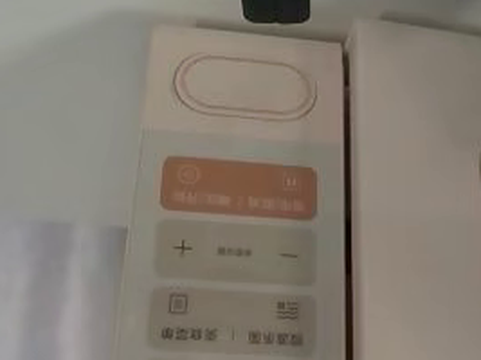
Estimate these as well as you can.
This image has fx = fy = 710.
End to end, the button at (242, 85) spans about 58 millimeters.
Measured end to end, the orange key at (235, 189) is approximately 59 millimeters.
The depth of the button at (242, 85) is 289 millimeters.
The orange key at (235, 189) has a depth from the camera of 270 millimeters.
